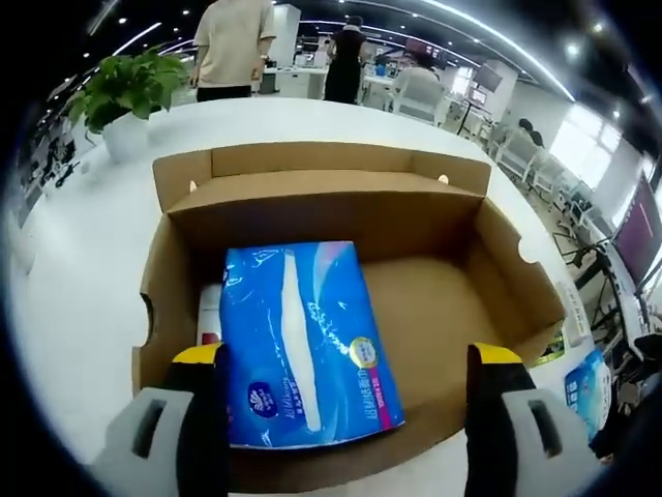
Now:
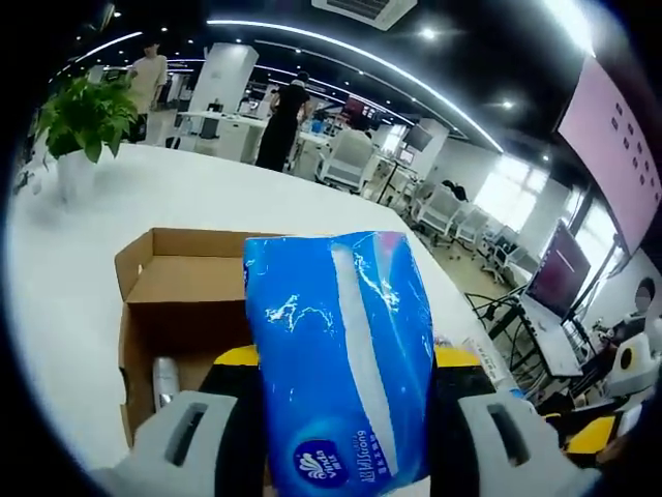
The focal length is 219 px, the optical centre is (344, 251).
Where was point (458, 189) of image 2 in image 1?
[534, 134]
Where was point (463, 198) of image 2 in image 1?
[540, 143]
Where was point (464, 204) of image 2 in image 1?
[541, 150]
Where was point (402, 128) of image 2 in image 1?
[469, 71]
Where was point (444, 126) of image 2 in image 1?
[512, 69]
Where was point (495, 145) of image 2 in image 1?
[566, 93]
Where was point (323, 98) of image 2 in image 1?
[381, 44]
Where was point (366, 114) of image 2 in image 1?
[430, 54]
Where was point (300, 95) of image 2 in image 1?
[356, 38]
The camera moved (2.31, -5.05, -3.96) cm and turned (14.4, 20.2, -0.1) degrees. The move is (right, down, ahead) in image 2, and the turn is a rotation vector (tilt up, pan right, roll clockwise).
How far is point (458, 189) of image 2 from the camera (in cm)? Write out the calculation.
Match in image 1: (534, 134)
Lens distortion: too large to triangulate
Depth ~ 276.0 cm
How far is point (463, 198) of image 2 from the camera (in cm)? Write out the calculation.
Match in image 1: (540, 143)
Lens distortion: too large to triangulate
Depth ~ 274.4 cm
